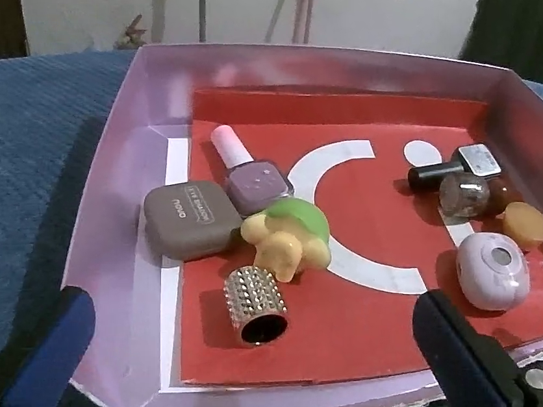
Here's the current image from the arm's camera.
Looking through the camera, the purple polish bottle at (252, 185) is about 23.4 cm away.
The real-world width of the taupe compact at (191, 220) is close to 5.0 cm.
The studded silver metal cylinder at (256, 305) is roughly 2.4 cm across.
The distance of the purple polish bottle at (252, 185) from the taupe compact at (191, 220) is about 4.4 cm.
